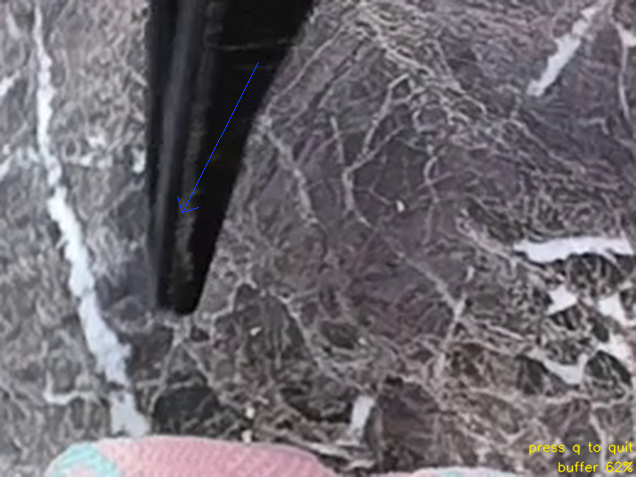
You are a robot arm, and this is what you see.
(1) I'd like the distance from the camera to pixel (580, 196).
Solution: 7.3 inches
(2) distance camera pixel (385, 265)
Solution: 7.1 inches
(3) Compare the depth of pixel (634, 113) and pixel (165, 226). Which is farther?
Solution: pixel (634, 113)
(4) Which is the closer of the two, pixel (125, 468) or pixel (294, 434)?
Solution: pixel (125, 468)
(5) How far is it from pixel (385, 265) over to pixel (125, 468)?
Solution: 3.6 inches
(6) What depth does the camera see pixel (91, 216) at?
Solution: 7.9 inches
